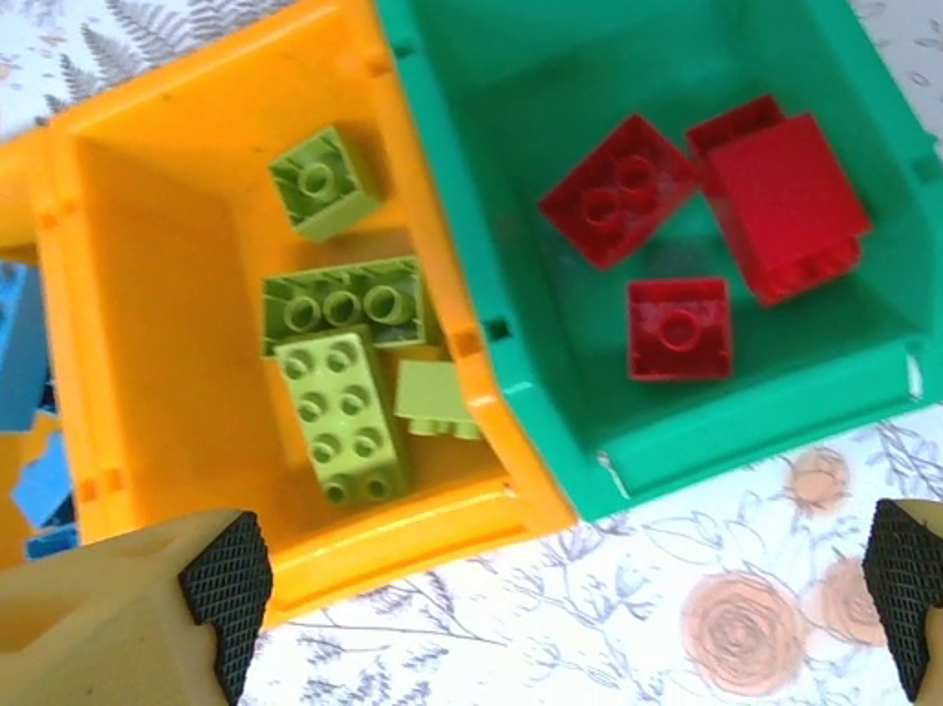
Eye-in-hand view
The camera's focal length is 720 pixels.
Operator: Pulling the lime green lego at x=323, y=180 to centre it in the picture: is the trailing edge its left or right side?
Robot: left
Operator: If the photo were rotated a quarter turn counterclockwise, would the lime green lego at x=323, y=180 end up nearer the bottom or top?
Robot: bottom
